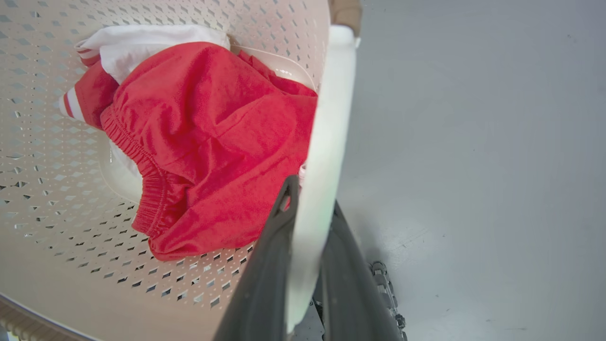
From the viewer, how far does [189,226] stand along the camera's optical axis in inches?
8.36

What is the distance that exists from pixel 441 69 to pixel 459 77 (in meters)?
0.039

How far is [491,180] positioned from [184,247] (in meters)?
0.554

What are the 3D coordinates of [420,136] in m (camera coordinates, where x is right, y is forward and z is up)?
(0.234, 0.455, 0.062)

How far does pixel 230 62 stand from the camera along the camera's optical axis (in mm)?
221

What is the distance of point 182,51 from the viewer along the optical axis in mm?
223

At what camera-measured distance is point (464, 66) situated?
43.5cm

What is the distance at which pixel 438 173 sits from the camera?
18.12 inches

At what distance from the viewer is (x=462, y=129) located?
451mm

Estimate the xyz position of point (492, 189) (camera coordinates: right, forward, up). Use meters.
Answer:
(0.388, 0.461, -0.043)

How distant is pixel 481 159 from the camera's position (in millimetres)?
456

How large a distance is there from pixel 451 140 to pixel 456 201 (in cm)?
12.4

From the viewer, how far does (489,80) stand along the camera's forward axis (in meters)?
0.436

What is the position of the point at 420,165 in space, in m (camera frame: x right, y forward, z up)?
(0.238, 0.460, 0.005)

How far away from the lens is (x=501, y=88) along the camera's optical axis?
0.436m
